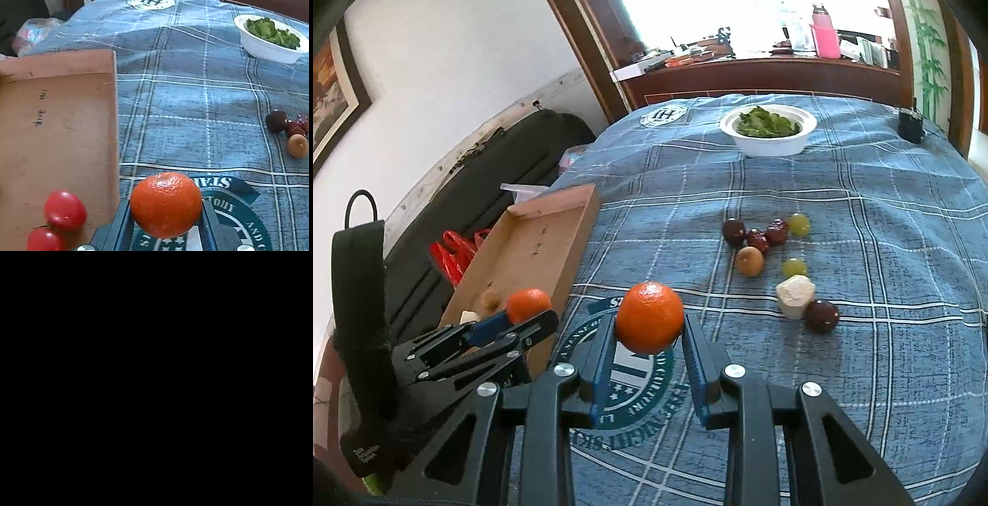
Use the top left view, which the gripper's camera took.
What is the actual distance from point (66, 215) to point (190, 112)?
0.593 feet

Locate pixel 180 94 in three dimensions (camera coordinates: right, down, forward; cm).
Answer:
(3.3, -4.1, 29.9)

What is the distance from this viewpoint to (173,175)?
0.363 ft

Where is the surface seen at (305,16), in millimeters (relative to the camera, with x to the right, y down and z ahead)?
(549, -424, 662)

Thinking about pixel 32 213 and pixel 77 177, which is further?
pixel 77 177

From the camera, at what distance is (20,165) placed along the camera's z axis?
0.211 metres

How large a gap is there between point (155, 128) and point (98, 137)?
0.206 ft

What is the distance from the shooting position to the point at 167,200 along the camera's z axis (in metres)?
0.099

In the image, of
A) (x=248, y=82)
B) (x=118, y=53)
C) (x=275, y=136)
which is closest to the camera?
(x=275, y=136)

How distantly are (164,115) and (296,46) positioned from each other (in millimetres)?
267

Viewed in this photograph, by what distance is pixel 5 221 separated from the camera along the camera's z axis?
167mm

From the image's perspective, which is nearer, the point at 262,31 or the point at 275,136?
the point at 275,136

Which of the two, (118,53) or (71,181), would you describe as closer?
(71,181)

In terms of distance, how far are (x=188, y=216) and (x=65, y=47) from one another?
345 mm

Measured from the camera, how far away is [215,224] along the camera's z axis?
0.298 ft

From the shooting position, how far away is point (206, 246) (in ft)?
0.282

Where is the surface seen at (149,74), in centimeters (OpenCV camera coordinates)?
(-0.7, -7.4, 33.1)

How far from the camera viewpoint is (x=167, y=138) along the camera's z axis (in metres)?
0.247

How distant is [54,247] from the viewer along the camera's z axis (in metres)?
0.139

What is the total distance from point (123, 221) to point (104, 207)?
3.93 inches

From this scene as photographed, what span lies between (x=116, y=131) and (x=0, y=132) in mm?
158

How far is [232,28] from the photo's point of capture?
0.428m

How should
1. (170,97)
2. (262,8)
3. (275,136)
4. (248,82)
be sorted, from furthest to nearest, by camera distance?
(262,8)
(248,82)
(170,97)
(275,136)
